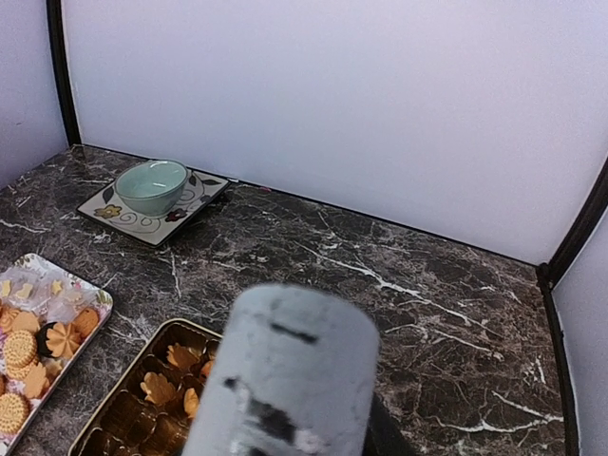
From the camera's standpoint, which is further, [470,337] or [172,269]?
[172,269]

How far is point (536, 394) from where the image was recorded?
11.40 inches

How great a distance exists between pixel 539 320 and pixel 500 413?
7.43 inches

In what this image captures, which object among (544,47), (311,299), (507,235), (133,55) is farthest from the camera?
(133,55)

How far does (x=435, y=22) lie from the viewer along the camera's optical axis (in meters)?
0.37

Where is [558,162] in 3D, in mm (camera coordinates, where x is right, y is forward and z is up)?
(429, 404, 108)

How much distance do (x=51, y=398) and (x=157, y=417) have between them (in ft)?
0.49

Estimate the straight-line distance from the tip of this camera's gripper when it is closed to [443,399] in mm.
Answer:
292

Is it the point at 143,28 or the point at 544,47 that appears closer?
the point at 544,47

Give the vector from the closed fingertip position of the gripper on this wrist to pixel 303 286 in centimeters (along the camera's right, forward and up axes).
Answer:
(1.0, 32.5, -2.2)

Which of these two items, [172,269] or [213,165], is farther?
[213,165]

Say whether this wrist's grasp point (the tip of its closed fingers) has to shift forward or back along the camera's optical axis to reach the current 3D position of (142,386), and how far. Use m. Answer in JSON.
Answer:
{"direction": "forward", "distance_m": 0.145}

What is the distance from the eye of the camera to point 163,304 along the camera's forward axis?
372mm

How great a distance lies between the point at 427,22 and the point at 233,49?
319 mm

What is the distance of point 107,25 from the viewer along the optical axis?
0.53 meters

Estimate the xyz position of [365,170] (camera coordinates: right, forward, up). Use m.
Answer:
(0.120, 0.543, 0.100)

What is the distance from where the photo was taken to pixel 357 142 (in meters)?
0.52

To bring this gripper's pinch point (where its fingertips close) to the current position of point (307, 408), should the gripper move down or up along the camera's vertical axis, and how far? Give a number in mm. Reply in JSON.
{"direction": "up", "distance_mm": 19}

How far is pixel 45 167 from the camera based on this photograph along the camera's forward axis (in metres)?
0.62

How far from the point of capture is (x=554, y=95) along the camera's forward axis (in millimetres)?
353

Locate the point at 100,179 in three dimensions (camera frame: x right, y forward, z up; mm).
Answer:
(-407, 590, 104)

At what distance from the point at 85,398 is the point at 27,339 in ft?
0.32

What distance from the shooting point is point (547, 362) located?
0.33 meters

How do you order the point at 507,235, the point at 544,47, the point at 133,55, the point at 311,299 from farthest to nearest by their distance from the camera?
1. the point at 133,55
2. the point at 507,235
3. the point at 544,47
4. the point at 311,299

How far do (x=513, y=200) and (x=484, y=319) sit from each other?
0.730ft

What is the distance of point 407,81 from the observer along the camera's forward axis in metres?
0.44

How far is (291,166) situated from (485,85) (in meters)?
0.36
